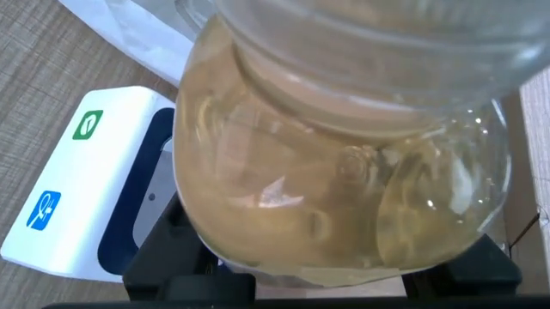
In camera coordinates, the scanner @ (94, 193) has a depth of 11.1 cm.
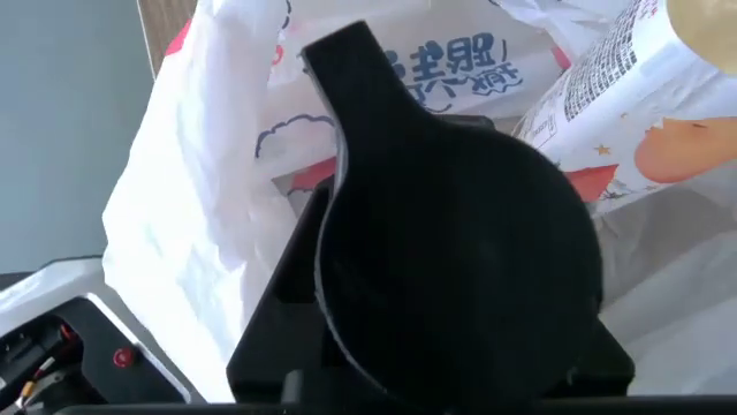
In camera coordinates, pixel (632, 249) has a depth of 19.9 cm.
